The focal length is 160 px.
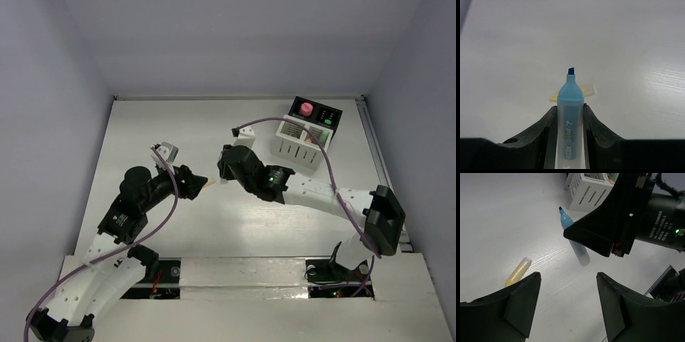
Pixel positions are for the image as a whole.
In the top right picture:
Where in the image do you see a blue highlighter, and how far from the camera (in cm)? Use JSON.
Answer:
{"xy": [569, 94], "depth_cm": 12.9}

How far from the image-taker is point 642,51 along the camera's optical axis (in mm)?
316

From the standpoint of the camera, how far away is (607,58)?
33.8cm

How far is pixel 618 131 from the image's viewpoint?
30.3cm

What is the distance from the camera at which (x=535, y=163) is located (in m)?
0.063

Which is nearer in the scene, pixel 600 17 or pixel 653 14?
pixel 653 14

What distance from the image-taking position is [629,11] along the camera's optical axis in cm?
34.2

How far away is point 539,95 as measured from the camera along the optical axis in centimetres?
37.5

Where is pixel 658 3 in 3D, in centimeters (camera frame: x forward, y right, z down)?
(32.4, 17.4, -16.3)

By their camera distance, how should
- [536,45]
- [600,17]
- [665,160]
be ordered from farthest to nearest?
[536,45], [600,17], [665,160]

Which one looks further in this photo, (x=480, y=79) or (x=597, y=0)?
(x=480, y=79)

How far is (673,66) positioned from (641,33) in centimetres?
9.0

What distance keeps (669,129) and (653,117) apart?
0.033 m

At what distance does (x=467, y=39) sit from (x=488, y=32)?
8.0cm

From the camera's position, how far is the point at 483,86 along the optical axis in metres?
0.439

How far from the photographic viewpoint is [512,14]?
45.4 centimetres

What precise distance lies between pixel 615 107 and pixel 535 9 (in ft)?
1.064

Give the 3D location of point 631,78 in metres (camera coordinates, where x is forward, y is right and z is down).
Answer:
(0.314, 0.115, -0.012)
